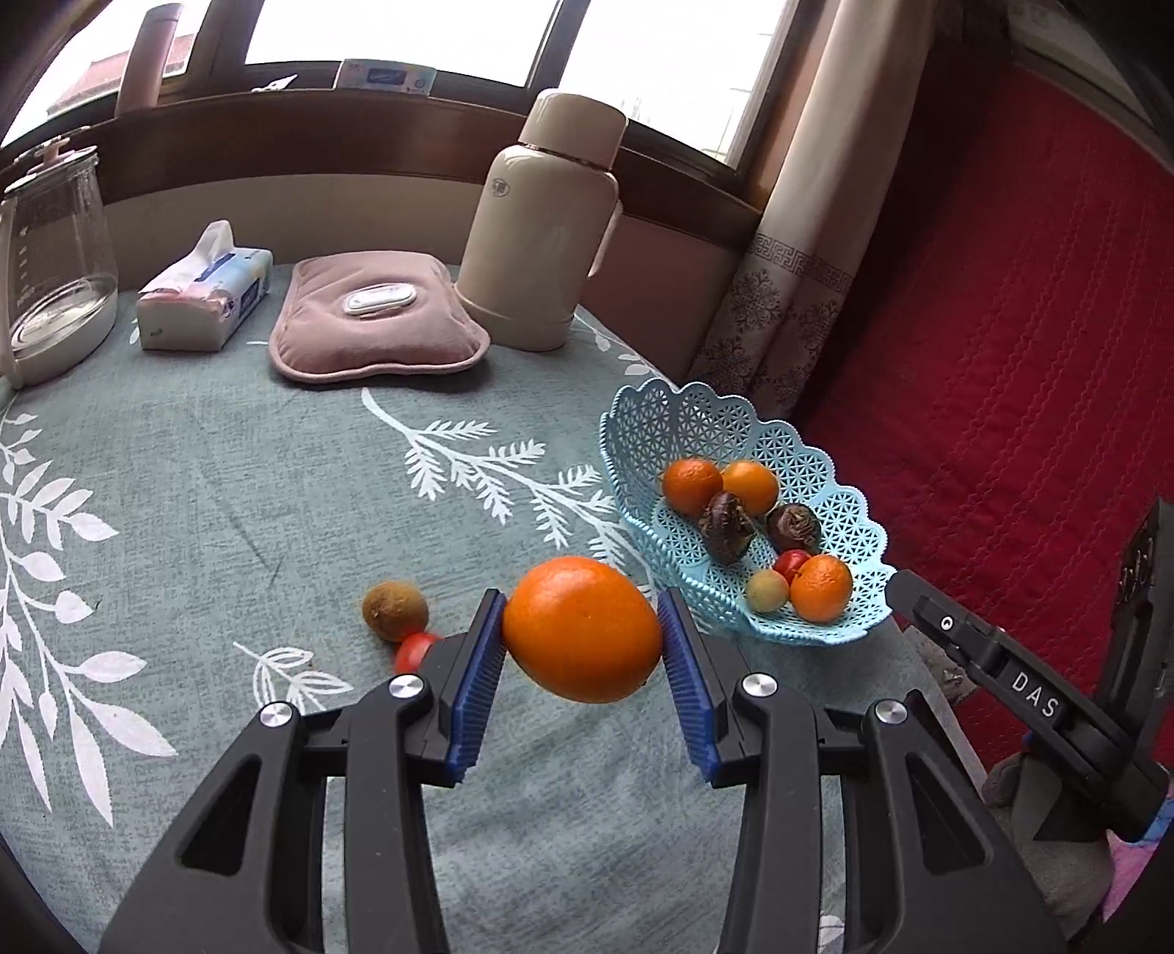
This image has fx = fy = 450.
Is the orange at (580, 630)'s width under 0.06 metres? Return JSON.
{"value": true}

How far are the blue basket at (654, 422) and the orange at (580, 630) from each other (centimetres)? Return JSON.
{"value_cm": 23.6}

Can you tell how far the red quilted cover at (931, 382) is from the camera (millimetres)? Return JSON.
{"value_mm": 774}

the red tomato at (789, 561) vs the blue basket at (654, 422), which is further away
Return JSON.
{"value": "blue basket"}

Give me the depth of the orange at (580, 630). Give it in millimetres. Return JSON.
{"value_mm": 99}

